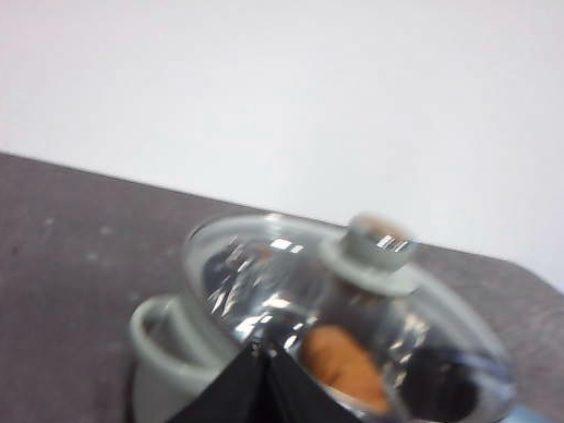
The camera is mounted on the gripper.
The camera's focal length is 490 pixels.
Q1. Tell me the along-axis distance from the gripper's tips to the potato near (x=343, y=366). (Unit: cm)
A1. Something like 16.9 cm.

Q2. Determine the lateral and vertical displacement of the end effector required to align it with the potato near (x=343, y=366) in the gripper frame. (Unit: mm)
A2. It's 53 mm to the right and 116 mm down in the gripper's frame.

